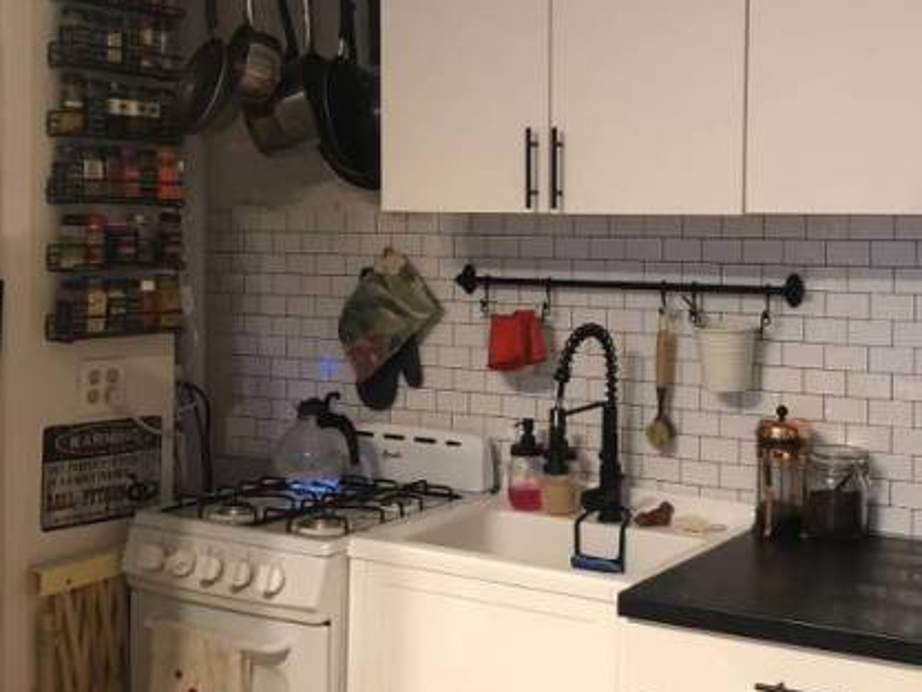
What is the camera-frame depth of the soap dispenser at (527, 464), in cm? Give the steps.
Edge pixels: (525, 418), (525, 512)
Physical size across the line of sight ~ 19.9 cm
Apparent size = 512 - 418 = 94 px
Focal length ~ 1380 px
Depth = focal length * physical size / apparent size = 1380 * 19.9 / 94 = 292.1 cm
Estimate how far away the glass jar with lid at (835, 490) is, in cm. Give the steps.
Edge pixels: (837, 445), (837, 540)
Physical size across the line of sight ~ 17.6 cm
Apparent size = 540 - 445 = 95 px
Depth = focal length * physical size / apparent size = 1380 * 17.6 / 95 = 255.7 cm
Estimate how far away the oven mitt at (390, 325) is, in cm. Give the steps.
Edge pixels: (340, 343), (428, 281)
Physical size across the line of sight ~ 24.7 cm
Apparent size = sqrt((428 - 340)**2 + (343 - 281)**2) = 108 px
Depth = focal length * physical size / apparent size = 1380 * 24.7 / 108 = 315.6 cm
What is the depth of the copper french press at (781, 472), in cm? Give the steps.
Edge pixels: (781, 405), (780, 537)
Physical size across the line of sight ~ 25.1 cm
Apparent size = sqrt((781 - 780)**2 + (537 - 405)**2) = 132 px
Depth = focal length * physical size / apparent size = 1380 * 25.1 / 132 = 262.4 cm
